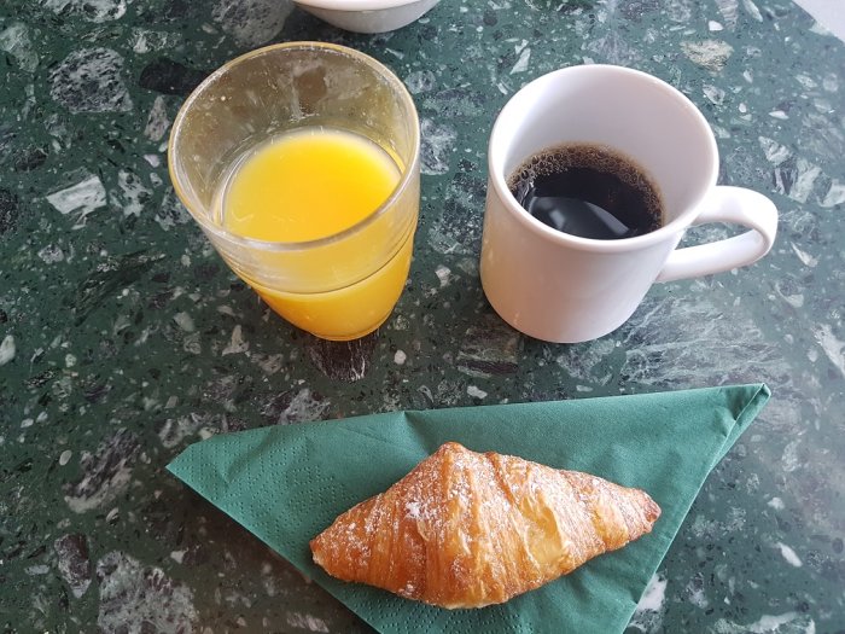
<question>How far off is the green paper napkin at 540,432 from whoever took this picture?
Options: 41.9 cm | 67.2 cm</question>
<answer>41.9 cm</answer>
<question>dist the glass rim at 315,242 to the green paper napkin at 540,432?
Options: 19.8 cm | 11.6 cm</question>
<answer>11.6 cm</answer>
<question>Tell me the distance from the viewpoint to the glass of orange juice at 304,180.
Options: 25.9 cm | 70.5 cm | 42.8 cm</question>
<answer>42.8 cm</answer>
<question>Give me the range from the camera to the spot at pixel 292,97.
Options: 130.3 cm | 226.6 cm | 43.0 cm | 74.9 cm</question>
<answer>43.0 cm</answer>
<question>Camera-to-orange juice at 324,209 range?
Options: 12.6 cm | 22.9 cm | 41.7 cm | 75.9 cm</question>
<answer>41.7 cm</answer>
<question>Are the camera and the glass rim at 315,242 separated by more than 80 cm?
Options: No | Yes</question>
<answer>No</answer>
